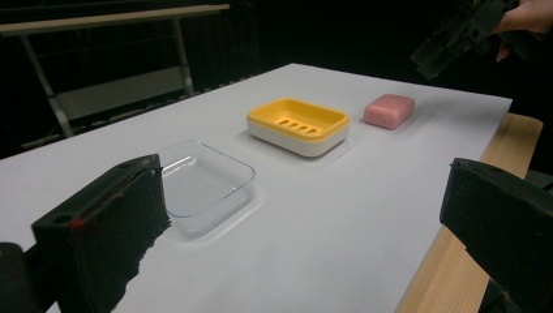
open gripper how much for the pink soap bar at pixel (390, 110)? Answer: ~6.9 cm
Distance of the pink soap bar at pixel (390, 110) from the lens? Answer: ~41.6 cm
